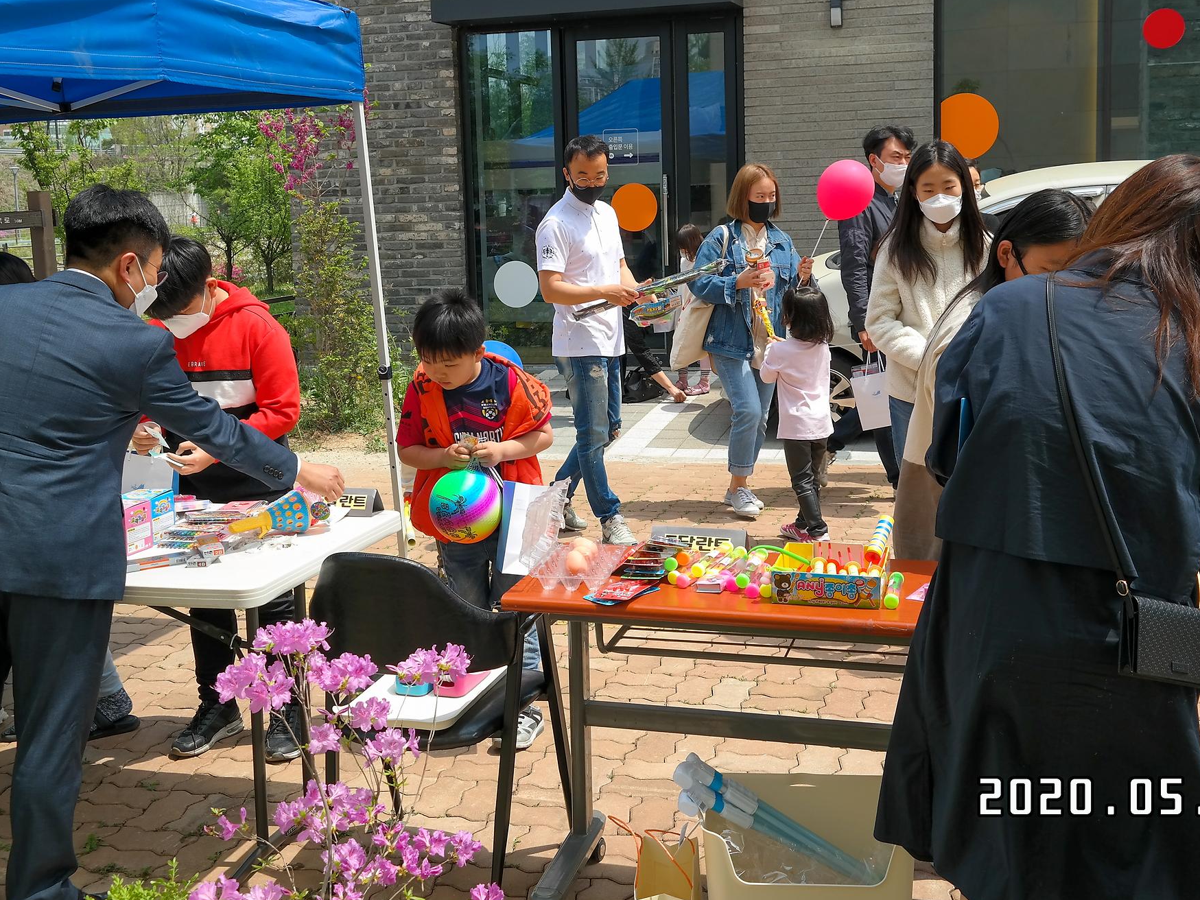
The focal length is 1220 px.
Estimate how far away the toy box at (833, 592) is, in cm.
290.0
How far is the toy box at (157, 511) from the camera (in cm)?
377.7
